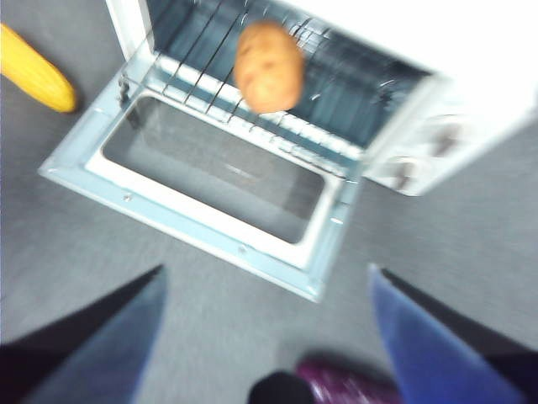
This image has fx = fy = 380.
If the gripper and the yellow corn cob were listed in the camera's left-to-right order, would the yellow corn cob come last? Return JSON. Answer: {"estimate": "no"}
If the yellow corn cob drifted to the left in the image and the potato didn't move, would the two get closer horizontally? Return JSON. Answer: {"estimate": "no"}
